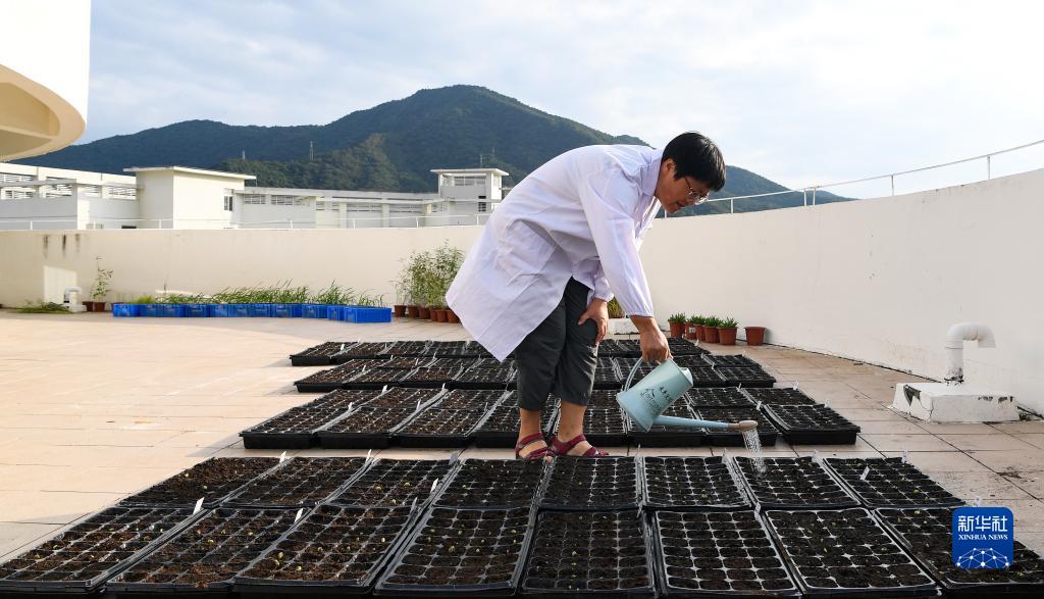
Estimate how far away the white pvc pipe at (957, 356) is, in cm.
427.0
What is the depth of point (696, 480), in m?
2.744
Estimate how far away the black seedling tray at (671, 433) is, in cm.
360.2
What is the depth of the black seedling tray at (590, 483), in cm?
272.1
